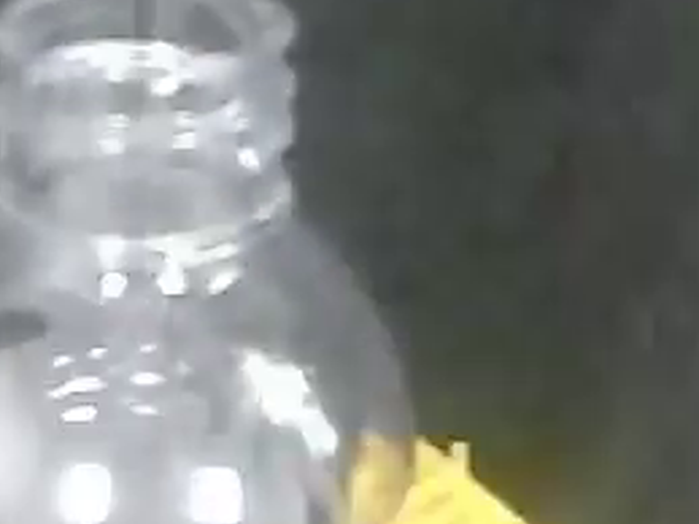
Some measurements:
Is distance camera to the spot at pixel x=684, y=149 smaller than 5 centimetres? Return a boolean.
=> false
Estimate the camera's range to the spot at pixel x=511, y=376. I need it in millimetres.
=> roughly 122 millimetres
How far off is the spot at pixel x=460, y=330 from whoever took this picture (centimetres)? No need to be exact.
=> roughly 12 centimetres
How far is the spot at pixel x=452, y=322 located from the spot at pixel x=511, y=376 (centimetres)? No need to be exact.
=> roughly 1 centimetre
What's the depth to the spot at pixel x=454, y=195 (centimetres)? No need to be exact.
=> roughly 11 centimetres
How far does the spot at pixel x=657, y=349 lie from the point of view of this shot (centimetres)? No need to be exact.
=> roughly 12 centimetres
